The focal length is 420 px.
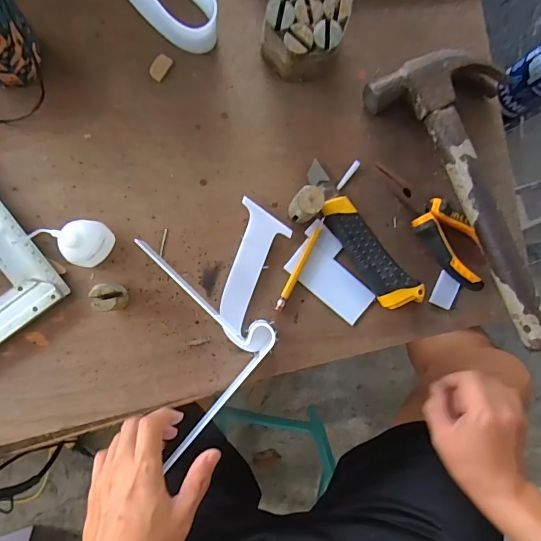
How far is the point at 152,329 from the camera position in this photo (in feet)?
1.34

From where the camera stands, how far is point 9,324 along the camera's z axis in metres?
0.38

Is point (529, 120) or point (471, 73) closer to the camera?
point (471, 73)

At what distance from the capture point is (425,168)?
441 millimetres

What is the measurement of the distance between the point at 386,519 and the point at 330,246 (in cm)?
31.6

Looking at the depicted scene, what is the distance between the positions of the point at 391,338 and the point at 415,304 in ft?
0.14

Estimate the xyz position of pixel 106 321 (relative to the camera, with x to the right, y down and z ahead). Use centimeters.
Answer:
(-16.3, 5.2, 40.3)

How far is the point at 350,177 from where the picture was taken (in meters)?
0.44

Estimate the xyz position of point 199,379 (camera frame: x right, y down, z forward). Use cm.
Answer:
(-7.3, 11.3, 41.4)

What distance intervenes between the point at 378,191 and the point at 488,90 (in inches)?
5.63

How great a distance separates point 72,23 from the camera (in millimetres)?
407

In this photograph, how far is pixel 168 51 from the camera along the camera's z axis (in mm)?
422

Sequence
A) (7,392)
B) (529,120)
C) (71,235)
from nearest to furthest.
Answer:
(71,235) < (7,392) < (529,120)

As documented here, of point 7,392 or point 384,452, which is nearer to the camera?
point 7,392

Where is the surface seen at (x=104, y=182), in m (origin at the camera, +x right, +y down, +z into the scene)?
(-0.162, -0.084, 0.411)

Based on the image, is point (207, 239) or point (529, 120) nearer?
point (207, 239)

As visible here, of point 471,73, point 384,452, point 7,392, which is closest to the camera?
point 7,392

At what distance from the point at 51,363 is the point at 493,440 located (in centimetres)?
44.6

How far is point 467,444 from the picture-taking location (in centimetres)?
42.5

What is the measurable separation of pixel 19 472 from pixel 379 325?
1101 millimetres

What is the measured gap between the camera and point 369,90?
42.3 cm

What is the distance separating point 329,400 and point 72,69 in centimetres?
104.4

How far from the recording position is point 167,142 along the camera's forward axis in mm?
419
